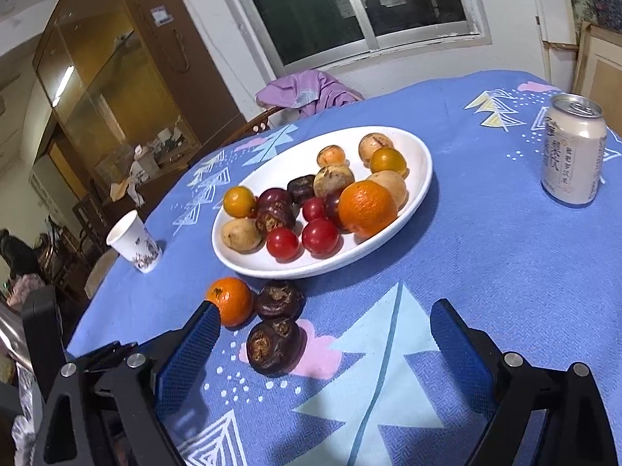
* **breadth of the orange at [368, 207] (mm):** 45
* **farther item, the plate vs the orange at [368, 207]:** plate
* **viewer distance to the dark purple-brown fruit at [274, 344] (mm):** 182
